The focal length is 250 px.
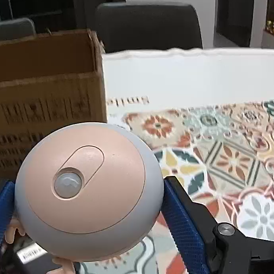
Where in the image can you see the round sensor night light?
(89, 191)

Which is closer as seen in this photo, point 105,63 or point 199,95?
point 199,95

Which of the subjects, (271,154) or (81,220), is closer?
(81,220)

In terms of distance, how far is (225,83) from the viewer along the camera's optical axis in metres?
0.512

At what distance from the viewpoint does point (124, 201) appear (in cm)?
9.2

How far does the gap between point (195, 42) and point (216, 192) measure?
0.645 m

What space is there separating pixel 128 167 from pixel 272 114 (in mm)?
425

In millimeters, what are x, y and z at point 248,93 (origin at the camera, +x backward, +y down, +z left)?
(-479, -86, -243)

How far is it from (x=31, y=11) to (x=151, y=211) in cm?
345.6

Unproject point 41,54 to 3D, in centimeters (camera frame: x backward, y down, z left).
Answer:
(-30.8, -11.5, 13.1)

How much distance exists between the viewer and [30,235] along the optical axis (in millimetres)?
89

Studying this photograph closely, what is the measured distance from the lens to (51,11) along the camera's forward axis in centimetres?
282.4

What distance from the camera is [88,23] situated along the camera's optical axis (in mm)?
1525

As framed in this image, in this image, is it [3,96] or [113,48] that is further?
[113,48]

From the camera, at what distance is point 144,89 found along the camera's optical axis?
486 mm

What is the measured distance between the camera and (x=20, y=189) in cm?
9.4

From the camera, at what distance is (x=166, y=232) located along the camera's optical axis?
0.248m

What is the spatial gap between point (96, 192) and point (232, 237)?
0.053m
